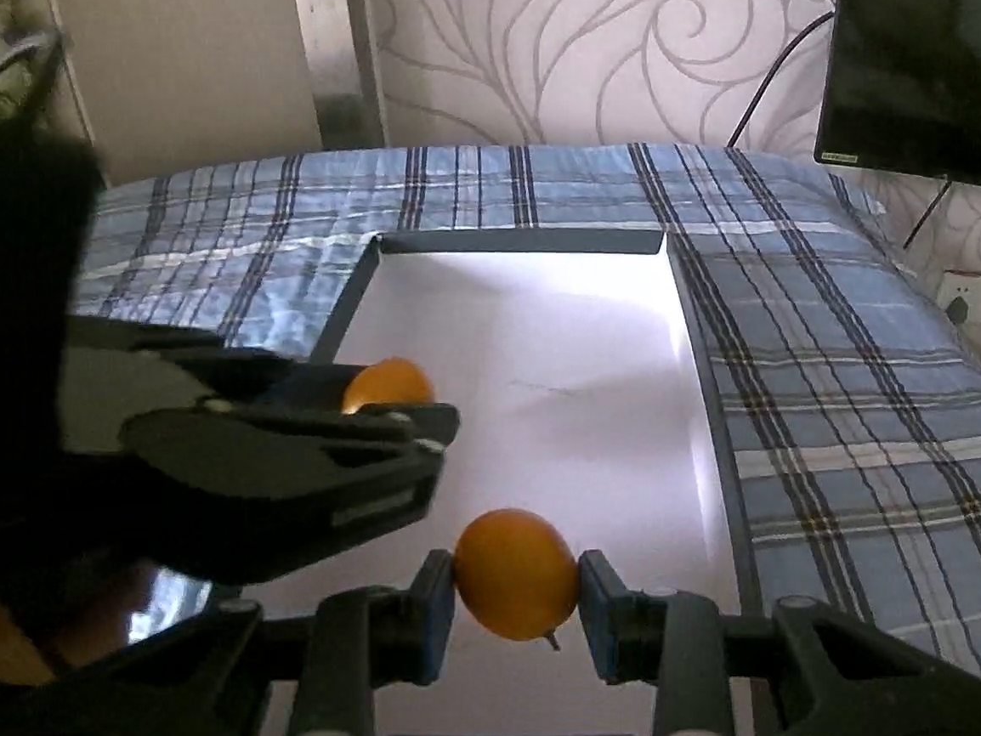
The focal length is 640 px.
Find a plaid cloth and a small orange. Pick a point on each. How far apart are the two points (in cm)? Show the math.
Plaid cloth: pixel (900, 496), depth ≈ 24.4 cm
Small orange: pixel (513, 565), depth ≈ 12.5 cm
Difference across the image ≈ 17.5 cm
Depth difference = 24.4 - 12.5 = 11.9 cm
Straight-line distance = √(difference across the image² + depth difference²) = √(17.5² + 11.9²) = 21.2 cm
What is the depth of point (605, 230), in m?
0.344
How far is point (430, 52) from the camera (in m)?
0.568
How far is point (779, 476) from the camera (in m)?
0.261
